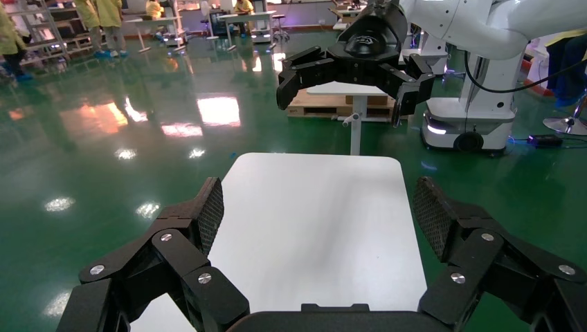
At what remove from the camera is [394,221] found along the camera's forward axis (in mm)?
808

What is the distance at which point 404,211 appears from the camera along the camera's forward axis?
33.14 inches

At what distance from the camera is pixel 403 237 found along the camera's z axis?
30.00 inches
